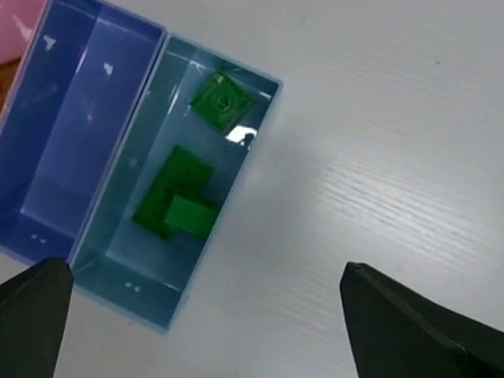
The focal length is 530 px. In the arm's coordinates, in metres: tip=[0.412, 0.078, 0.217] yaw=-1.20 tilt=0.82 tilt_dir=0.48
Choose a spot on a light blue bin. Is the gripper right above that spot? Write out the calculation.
Light blue bin: pixel (126, 265)
Going straight down, the gripper lands at: (244, 214)
Offset right in the picture ≈ -0.088 m
Offset up in the picture ≈ -0.038 m
Picture right, in the arm's axes = (cos(yaw), sin(yaw)) = (cos(-1.20), sin(-1.20)) = (0.362, -0.932)
Picture up, in the arm's axes = (-sin(yaw), cos(yaw)) = (0.932, 0.362)
Move = offset right × picture right + offset up × picture up = -0.088 × (0.362, -0.932) + (-0.038) × (0.932, 0.362) = (-0.067, 0.068) m
Target = tip + move = (0.412, 0.078) + (-0.067, 0.068) = (0.345, 0.146) m
Distance to move = √((-0.067)² + 0.068²) = 0.095 m
Lined up (within 0.02 m)? 0.095 ≥ 0.02, so no
